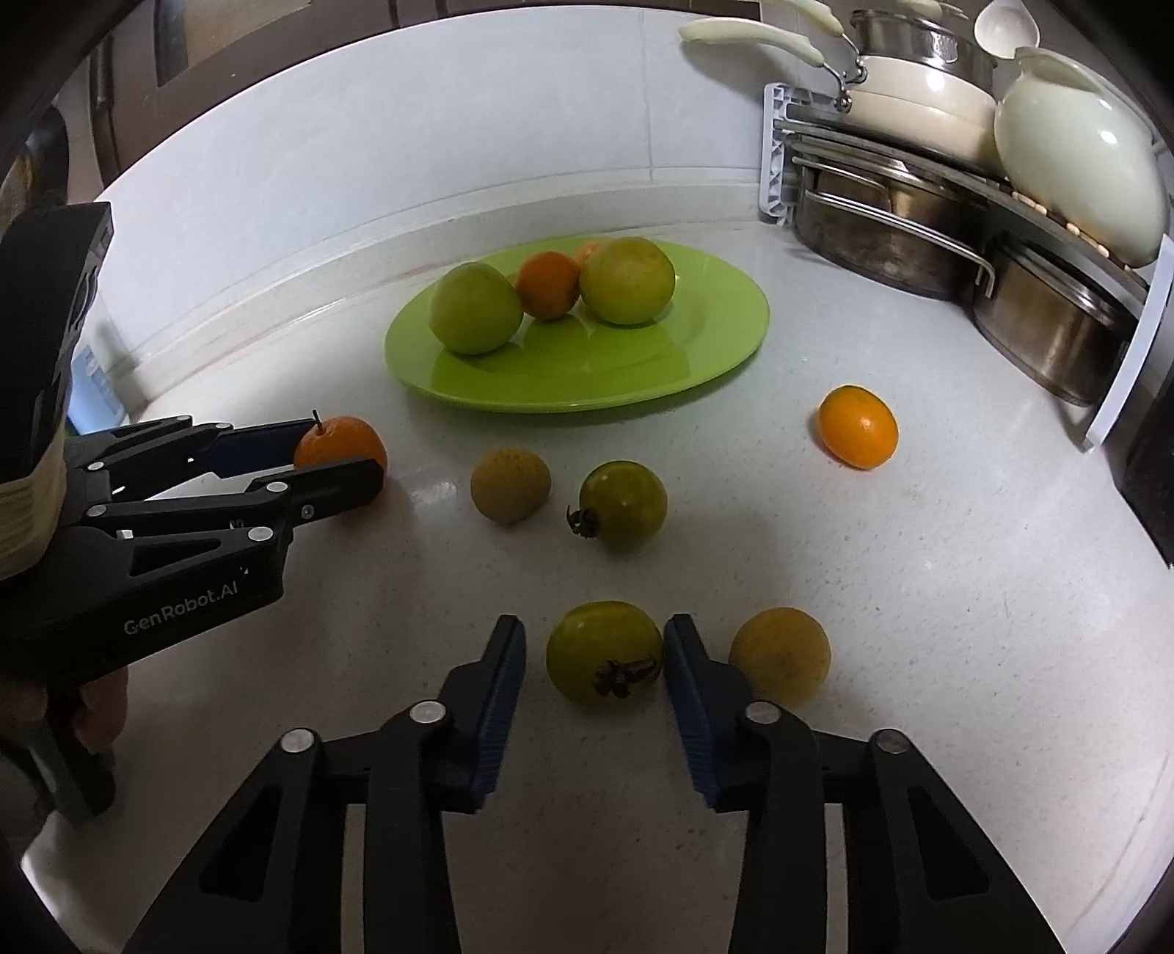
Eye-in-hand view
Q: In the real world, how wide is the green tomato at <621, 494>? (in centimetres) Number only.
A: 2.7
Q: How far from the camera would you say the green plate is? (in centimetres) Number only.
A: 21.6
Q: Estimate how far from the lens the green tomato at <621, 494> is. (in centimetres) Number only.
A: 13.5
